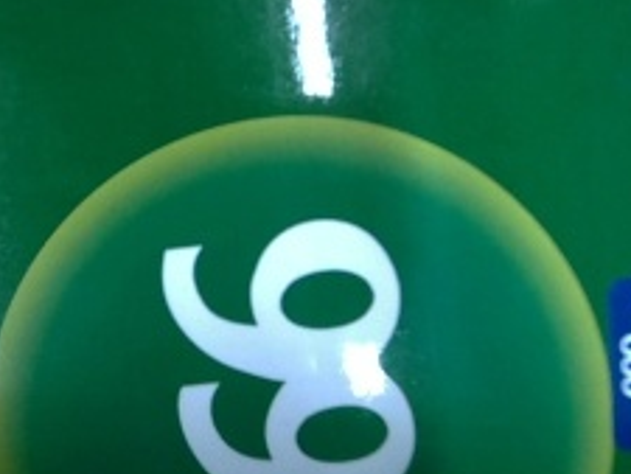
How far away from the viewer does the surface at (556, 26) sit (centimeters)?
5.2 cm
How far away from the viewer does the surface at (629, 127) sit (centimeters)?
5.3 cm
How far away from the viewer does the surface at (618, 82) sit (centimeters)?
5.3 cm
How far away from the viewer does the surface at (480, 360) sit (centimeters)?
5.2 cm
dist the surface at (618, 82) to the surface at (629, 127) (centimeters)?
0.4 cm
